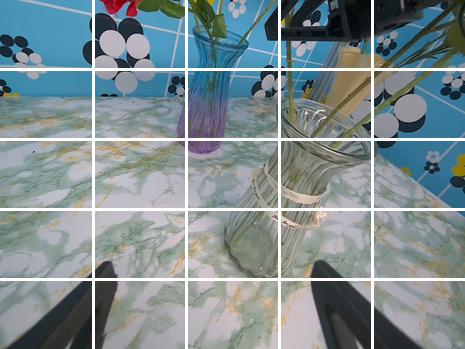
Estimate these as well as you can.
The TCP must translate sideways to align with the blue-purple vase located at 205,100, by 0.7cm to the left.
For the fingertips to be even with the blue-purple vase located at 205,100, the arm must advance 35.9cm.
